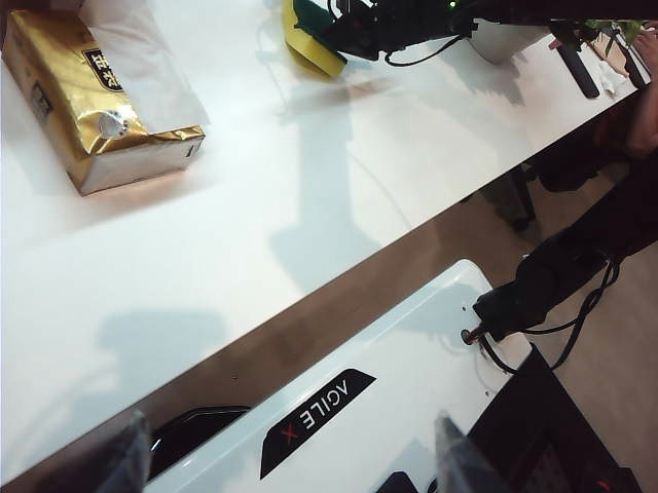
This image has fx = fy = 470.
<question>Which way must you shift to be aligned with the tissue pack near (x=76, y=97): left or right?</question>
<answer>Left</answer>
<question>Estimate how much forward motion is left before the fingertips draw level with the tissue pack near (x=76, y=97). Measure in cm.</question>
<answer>29.5 cm</answer>
